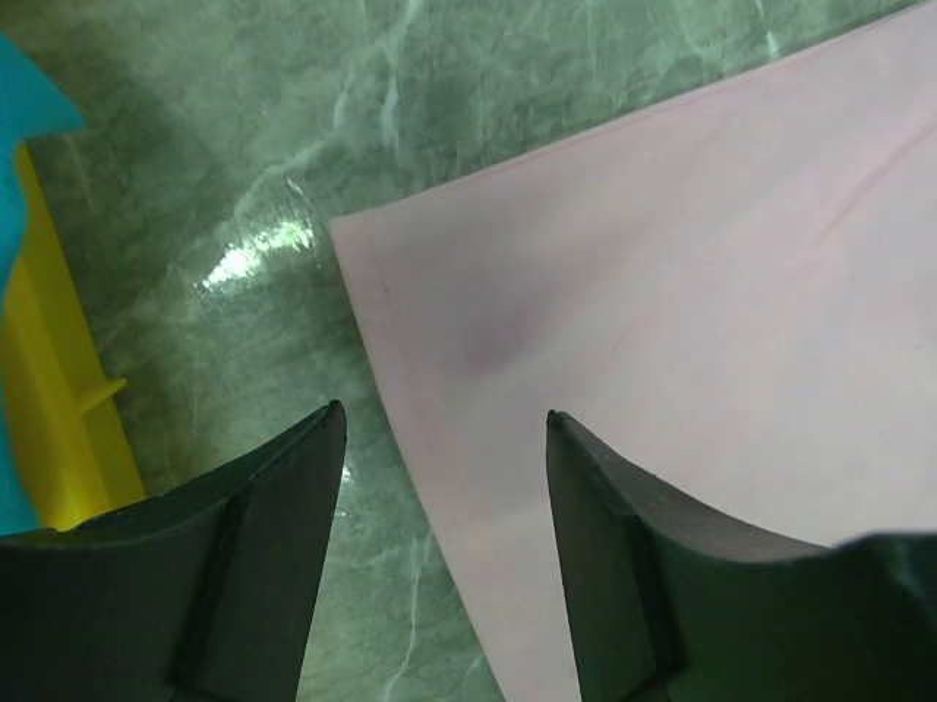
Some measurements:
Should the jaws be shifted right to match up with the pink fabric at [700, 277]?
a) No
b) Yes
b
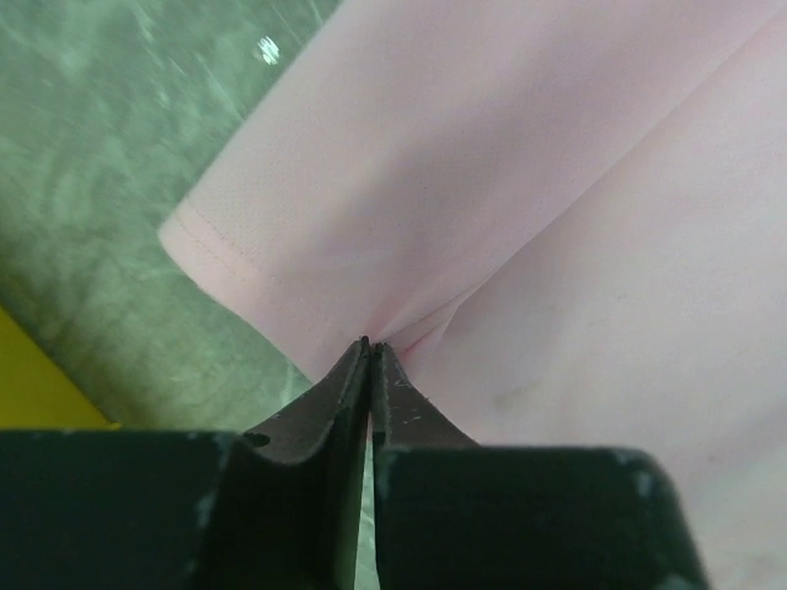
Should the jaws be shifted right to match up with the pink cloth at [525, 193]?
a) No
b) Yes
b
